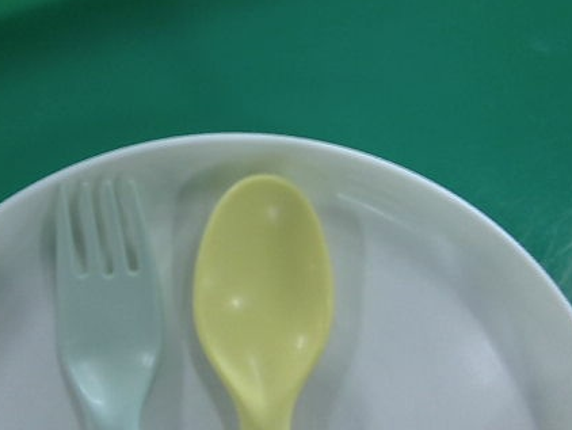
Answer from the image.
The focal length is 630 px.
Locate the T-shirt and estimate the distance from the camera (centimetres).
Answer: not in view
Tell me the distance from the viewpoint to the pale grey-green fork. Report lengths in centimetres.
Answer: 15.4
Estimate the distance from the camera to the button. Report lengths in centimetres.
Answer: button not visible
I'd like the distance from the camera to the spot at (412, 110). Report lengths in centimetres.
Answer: 16.8
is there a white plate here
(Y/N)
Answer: Y
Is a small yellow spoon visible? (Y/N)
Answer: Y
